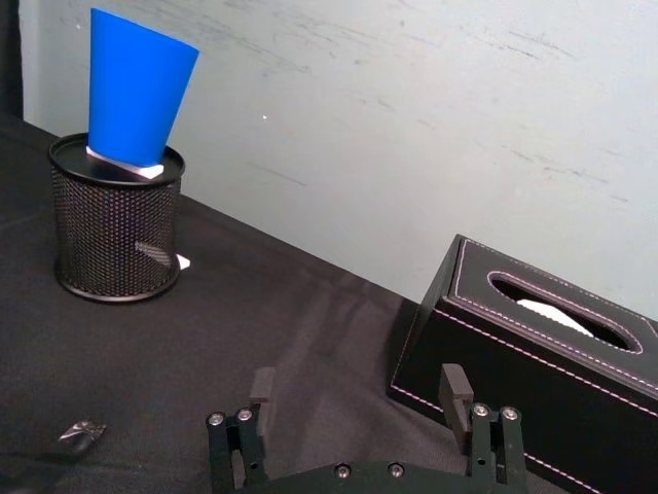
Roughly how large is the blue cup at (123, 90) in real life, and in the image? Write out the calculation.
True size: about 8.2 cm
Edge pixels: (101, 154), (146, 27)
Apparent size = sqrt((146 - 101)^2 + (154 - 27)^2) = 135 px
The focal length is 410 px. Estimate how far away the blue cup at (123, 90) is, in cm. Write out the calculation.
Distance = focal length * true size / apparent size = 410 * 8.2 / 135 = 24.9 cm
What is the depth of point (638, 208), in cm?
59.1
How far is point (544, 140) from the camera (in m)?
0.596
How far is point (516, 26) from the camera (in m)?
0.554
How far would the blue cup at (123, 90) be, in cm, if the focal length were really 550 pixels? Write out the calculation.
Distance = focal length * true size / apparent size = 550 * 8.2 / 135 = 33.4 cm
